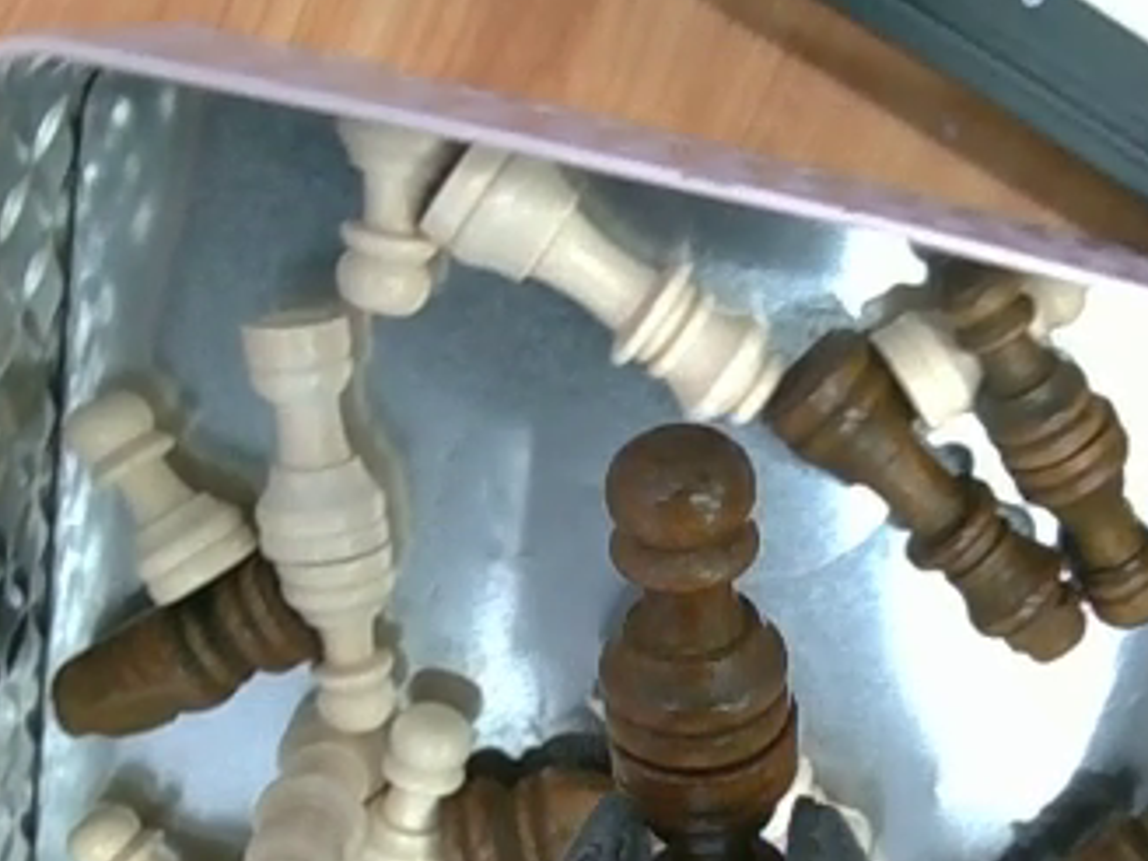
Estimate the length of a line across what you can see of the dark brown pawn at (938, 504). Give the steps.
Real size ≈ 5.5 cm
Endpoints: (798, 363), (1077, 643)
Apparent size = √((1077 - 798)² + (643 - 363)²) = 395 px
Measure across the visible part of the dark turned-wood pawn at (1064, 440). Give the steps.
Real size ≈ 1.5 cm
Endpoints: (1013, 472), (1115, 410)
Apparent size = √((1115 - 1013)² + (472 - 410)²) = 119 px
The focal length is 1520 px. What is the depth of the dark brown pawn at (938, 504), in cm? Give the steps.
Distance = focal length × real size / apparent size = 1520 × 5.5 / 395 = 21.2 cm
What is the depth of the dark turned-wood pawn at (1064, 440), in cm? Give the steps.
Distance = focal length × real size / apparent size = 1520 × 1.5 / 119 = 19.2 cm
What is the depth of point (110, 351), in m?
0.20
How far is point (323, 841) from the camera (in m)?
0.22
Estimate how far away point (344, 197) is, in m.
0.20
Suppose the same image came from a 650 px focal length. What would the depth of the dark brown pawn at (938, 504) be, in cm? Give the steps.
Distance = focal length × real size / apparent size = 650 × 5.5 / 395 = 9.1 cm
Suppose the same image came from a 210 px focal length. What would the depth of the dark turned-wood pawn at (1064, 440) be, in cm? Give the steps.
Distance = focal length × real size / apparent size = 210 × 1.5 / 119 = 2.6 cm
